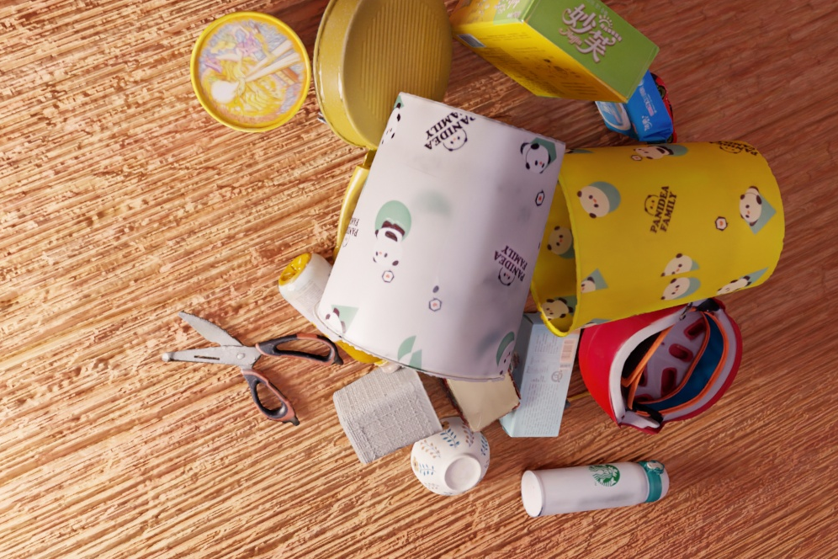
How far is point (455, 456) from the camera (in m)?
1.05
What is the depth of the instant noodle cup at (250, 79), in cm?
82.0
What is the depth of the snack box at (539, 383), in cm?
108.2
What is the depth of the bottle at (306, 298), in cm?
96.1
